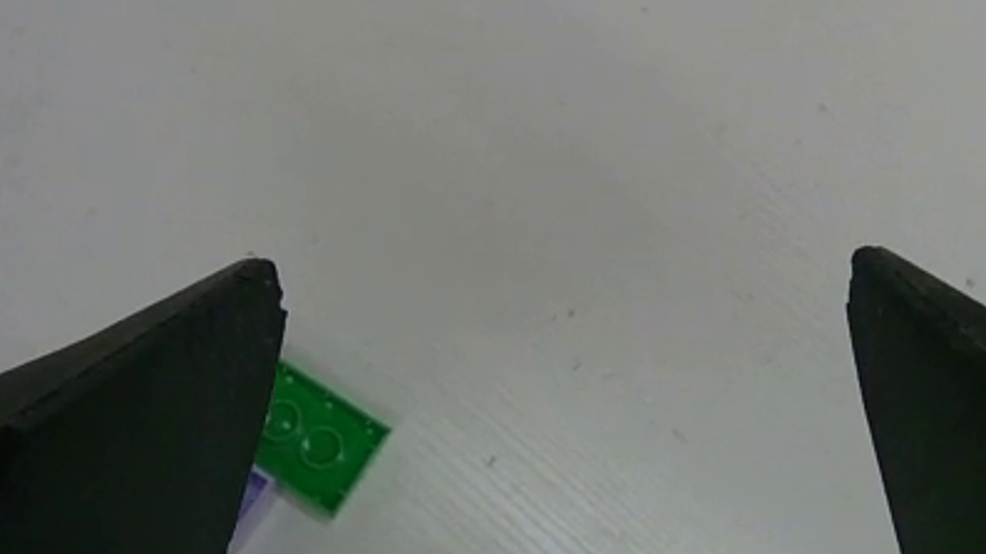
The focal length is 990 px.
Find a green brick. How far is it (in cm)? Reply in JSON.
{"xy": [321, 440], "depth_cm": 30.9}
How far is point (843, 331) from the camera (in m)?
0.374
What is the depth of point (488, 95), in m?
0.388
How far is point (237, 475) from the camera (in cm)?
12.9
